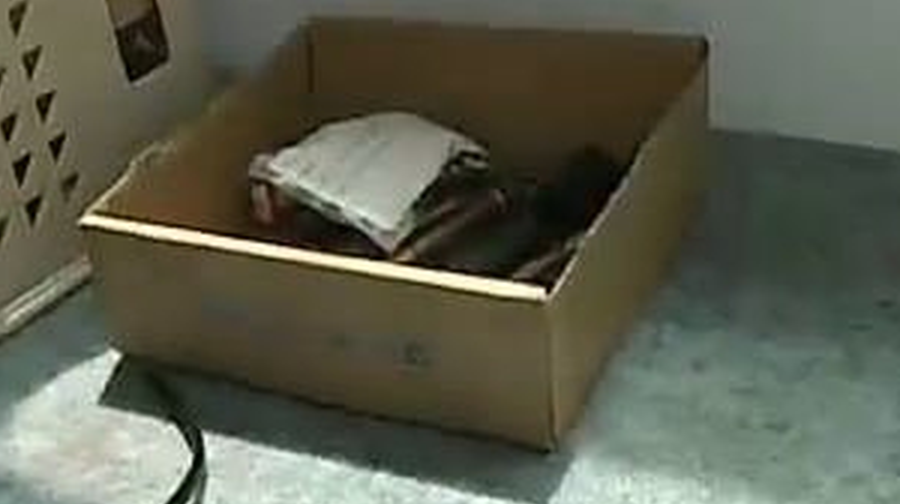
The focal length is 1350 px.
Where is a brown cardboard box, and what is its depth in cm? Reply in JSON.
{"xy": [466, 352], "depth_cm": 35.6}
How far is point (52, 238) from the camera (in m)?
0.46
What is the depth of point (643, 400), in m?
0.37
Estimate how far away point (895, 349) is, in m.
0.37
